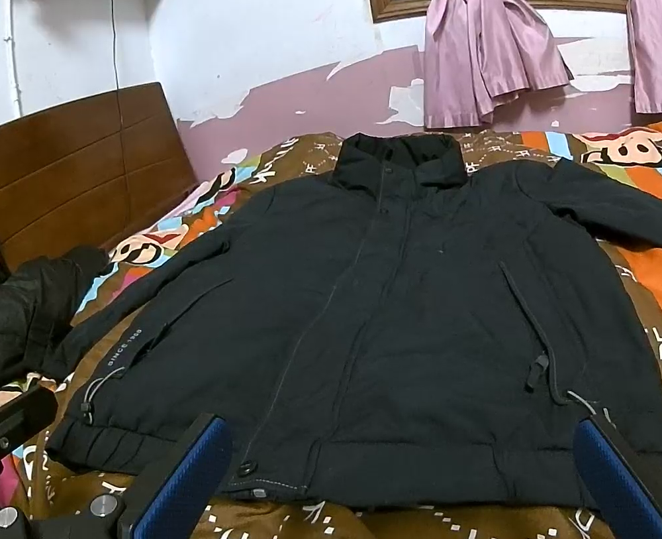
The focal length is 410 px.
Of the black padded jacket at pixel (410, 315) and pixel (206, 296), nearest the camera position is the black padded jacket at pixel (410, 315).
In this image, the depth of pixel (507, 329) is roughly 29 cm.
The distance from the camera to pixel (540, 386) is 24 cm.
